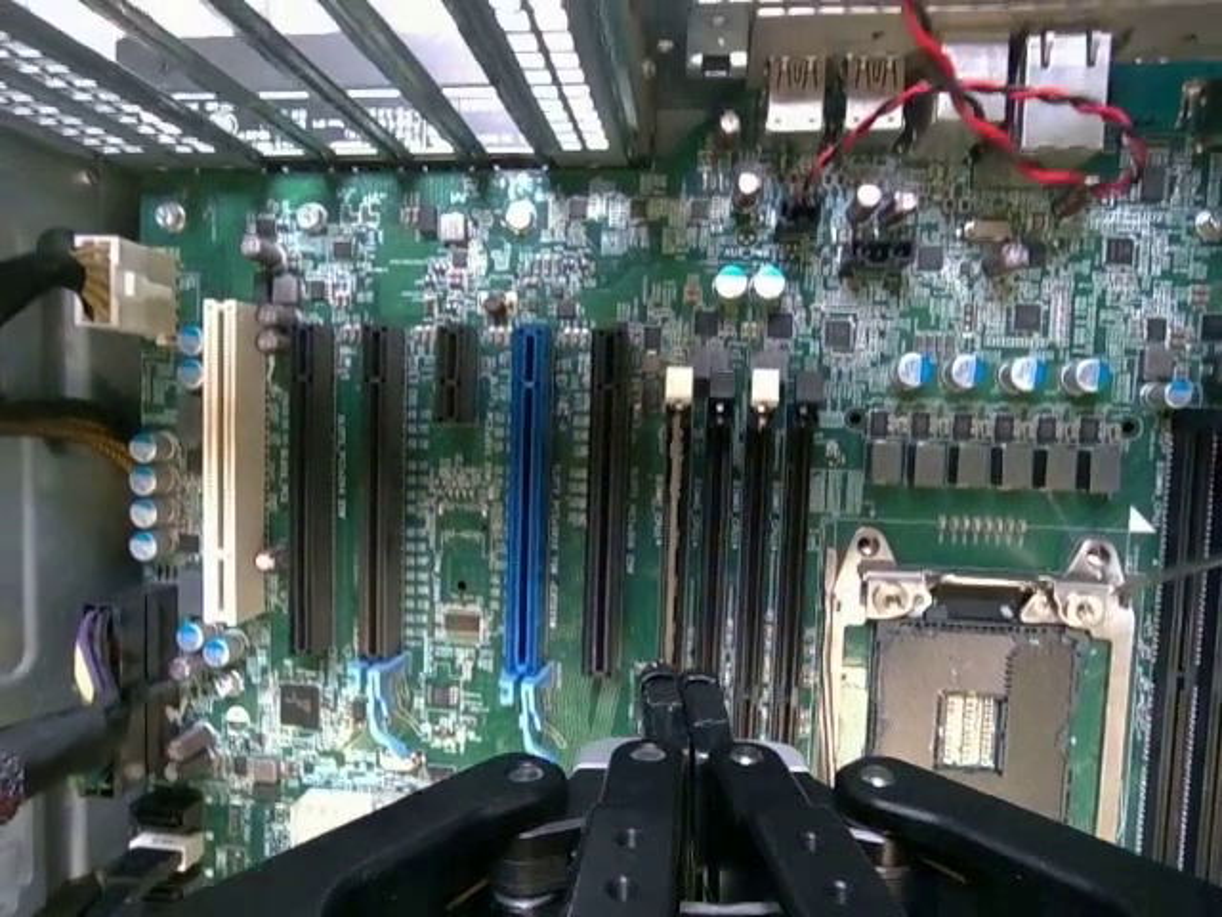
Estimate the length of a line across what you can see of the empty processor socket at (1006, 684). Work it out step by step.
Physical size ~ 7.5 cm
Edges: (829, 675), (1132, 691)
Apparent size = sqrt((1132 - 829)**2 + (691 - 675)**2) = 303 px
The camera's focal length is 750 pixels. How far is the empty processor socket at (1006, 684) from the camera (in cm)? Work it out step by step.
Distance = focal length * physical size / apparent size = 750 * 7.5 / 303 = 18.6 cm
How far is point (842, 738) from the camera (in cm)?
19.6
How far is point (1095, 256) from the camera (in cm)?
18.4
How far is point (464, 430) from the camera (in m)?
0.205
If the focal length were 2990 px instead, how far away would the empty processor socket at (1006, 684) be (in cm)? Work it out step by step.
Distance = focal length * physical size / apparent size = 2990 * 7.5 / 303 = 74.0 cm
